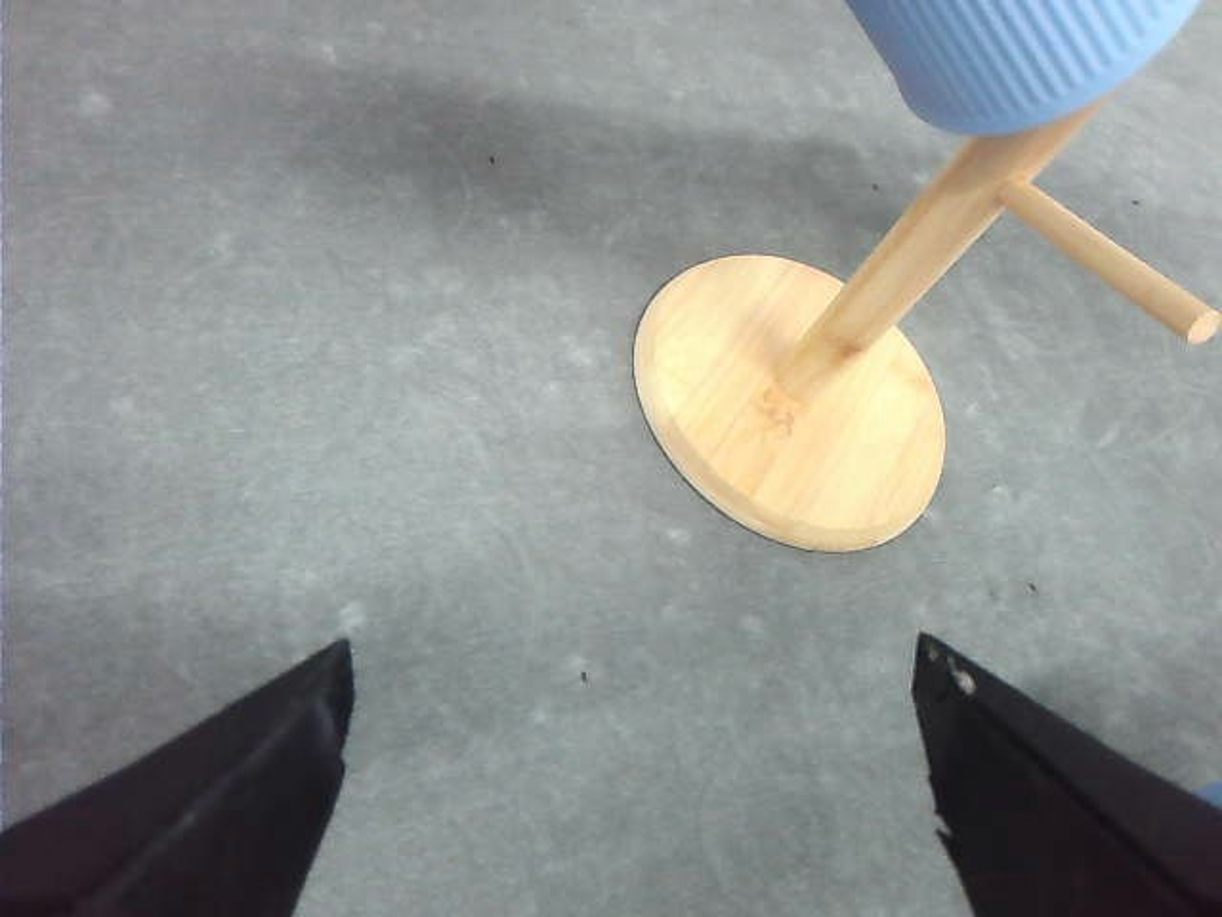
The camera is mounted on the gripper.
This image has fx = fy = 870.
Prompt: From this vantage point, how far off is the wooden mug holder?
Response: Around 381 mm.

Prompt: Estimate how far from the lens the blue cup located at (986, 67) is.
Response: Around 211 mm.

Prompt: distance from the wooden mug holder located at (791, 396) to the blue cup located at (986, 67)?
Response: Around 184 mm.

